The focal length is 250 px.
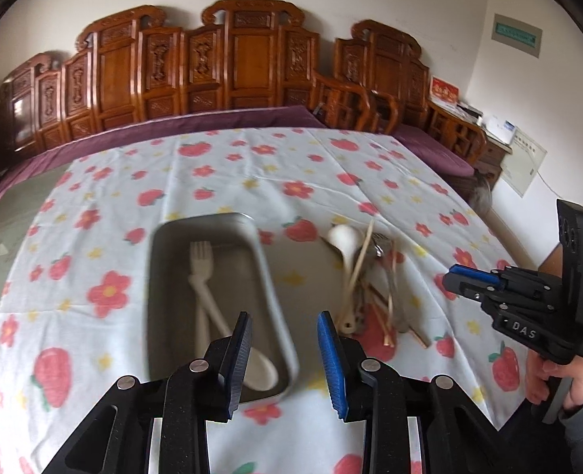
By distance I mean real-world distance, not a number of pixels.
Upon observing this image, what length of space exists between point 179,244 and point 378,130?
0.89 m

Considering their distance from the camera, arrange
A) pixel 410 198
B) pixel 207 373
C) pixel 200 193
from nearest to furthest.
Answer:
1. pixel 207 373
2. pixel 200 193
3. pixel 410 198

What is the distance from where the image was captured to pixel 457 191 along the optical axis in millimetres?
1097

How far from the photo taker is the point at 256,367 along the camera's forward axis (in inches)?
7.96

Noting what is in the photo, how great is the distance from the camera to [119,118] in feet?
3.08

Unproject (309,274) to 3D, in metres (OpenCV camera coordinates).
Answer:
(0.023, 0.046, 0.305)

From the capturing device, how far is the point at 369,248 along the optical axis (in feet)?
1.07

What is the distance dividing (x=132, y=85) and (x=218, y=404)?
1.39 metres

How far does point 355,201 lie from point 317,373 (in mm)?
307

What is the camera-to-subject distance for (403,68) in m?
1.18

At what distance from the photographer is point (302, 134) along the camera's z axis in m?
0.63

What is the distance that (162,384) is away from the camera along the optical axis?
0.208 ft

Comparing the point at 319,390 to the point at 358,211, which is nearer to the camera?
the point at 319,390

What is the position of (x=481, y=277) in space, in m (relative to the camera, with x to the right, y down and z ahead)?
(0.173, 0.033, 0.174)

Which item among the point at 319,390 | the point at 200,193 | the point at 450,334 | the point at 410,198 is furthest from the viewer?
the point at 410,198

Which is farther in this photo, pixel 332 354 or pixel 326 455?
pixel 326 455

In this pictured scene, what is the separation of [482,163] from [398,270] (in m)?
1.53

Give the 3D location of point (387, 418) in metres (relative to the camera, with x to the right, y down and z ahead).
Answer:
(0.026, 0.047, 0.049)

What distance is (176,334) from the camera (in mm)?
224

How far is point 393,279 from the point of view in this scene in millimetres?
312

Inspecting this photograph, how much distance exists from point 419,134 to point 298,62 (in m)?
0.77

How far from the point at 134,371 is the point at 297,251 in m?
0.25
